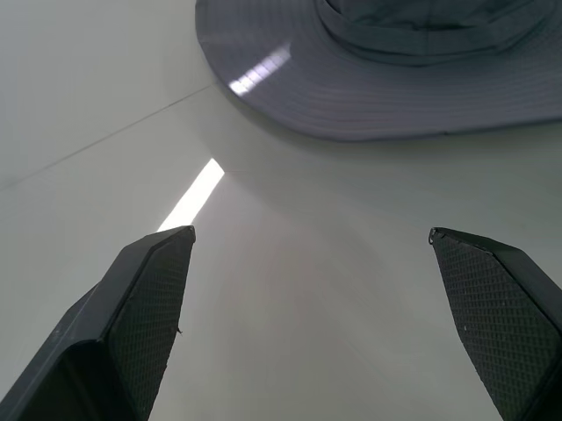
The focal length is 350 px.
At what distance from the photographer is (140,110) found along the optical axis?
24.4 centimetres

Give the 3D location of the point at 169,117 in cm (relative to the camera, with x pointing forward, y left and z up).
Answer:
(23.8, 7.7, 6.5)

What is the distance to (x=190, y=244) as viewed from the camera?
99mm

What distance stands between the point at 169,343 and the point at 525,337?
7.4 cm

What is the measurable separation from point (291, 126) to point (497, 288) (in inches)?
6.35

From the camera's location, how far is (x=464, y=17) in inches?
8.17

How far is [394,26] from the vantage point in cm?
22.1

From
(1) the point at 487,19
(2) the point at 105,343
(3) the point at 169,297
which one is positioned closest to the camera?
(2) the point at 105,343

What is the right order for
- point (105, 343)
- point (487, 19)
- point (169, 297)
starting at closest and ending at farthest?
point (105, 343) < point (169, 297) < point (487, 19)

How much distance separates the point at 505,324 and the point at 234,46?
244mm

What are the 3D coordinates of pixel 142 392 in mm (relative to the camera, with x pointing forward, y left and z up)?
(66, 27, -35)

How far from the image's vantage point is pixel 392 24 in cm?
22.0

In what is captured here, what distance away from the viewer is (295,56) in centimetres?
23.9

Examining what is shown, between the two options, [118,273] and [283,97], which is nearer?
[118,273]

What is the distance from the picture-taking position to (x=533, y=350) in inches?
2.42

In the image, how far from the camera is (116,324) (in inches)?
2.28

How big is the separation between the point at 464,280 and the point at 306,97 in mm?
167

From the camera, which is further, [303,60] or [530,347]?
[303,60]

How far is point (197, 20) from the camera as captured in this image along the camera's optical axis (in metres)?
0.261

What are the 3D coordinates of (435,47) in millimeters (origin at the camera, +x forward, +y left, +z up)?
(220, -99, 106)

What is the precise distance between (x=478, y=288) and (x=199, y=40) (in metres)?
0.249

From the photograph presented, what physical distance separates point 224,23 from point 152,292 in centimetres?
24.8
